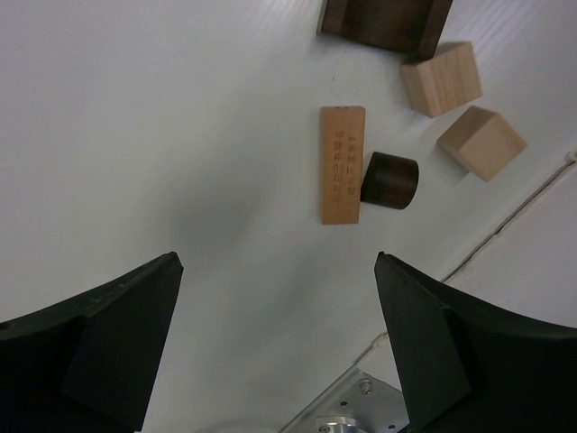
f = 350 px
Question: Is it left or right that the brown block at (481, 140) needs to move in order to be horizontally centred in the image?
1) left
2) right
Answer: 1

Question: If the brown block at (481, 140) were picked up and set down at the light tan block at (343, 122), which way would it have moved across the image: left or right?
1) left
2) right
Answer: 1

